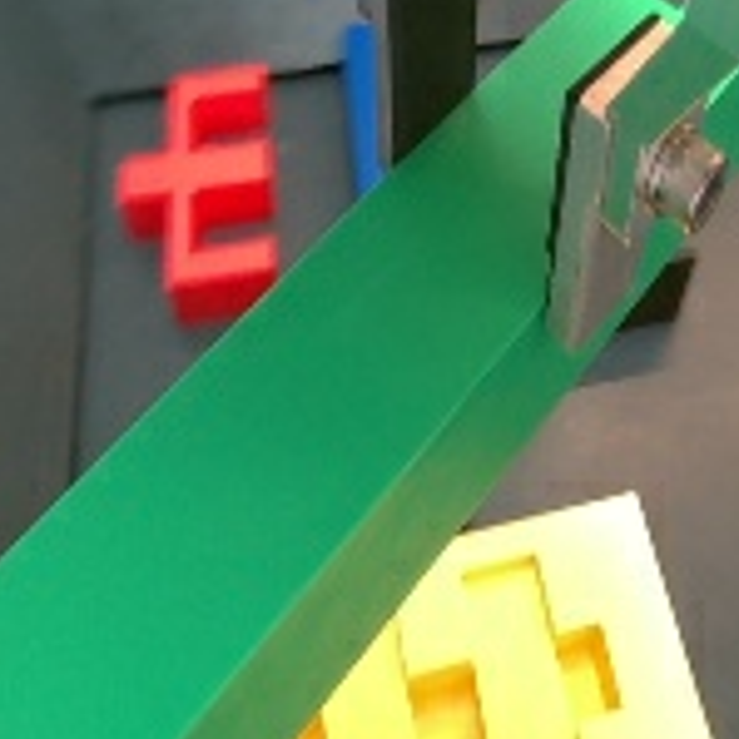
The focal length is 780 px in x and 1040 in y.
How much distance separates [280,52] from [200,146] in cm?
8.8

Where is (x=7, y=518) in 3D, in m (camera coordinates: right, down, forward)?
(-0.190, 0.059, 0.431)

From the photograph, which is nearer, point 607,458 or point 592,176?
point 592,176

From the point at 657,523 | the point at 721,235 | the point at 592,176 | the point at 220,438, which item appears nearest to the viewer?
the point at 592,176

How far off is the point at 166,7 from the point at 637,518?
18.04 inches

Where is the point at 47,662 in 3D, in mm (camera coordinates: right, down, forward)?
(-50, 34, 126)

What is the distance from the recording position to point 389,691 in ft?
1.201

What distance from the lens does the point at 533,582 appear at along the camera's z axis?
0.386 meters

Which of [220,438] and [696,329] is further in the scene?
[696,329]

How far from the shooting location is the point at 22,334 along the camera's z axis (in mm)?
485

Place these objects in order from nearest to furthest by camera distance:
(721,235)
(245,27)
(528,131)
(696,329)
(528,131) < (696,329) < (721,235) < (245,27)

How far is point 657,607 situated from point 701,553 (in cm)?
8.7

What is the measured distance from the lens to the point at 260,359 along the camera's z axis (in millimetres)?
149

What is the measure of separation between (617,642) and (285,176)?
1.162ft

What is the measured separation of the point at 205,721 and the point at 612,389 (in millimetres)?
409

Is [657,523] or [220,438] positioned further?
[657,523]

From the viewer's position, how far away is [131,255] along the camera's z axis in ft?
1.829

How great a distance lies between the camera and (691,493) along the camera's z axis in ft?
1.481

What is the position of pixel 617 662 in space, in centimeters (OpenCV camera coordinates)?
(11.7, 10.4, 35.6)

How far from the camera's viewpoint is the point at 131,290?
21.41 inches

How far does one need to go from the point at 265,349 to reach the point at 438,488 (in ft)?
0.129

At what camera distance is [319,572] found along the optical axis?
5.21 inches

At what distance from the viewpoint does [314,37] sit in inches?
24.69
